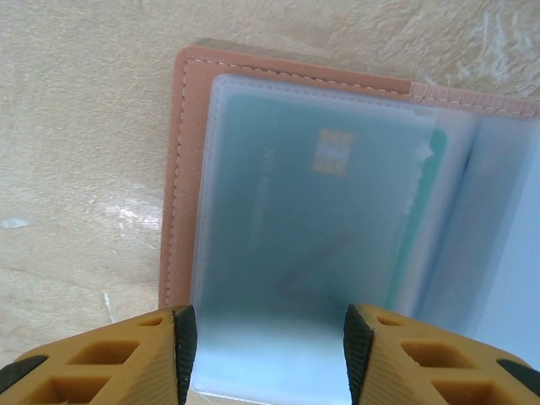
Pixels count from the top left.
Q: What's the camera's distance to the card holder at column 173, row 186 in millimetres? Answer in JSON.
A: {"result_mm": 97}
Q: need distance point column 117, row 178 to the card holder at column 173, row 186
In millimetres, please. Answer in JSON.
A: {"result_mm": 17}
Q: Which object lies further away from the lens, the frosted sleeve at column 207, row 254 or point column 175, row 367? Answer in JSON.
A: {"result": "frosted sleeve at column 207, row 254"}
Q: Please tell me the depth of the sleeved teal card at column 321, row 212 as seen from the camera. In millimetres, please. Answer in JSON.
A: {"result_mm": 95}
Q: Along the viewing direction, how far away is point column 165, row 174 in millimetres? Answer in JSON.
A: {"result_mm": 97}
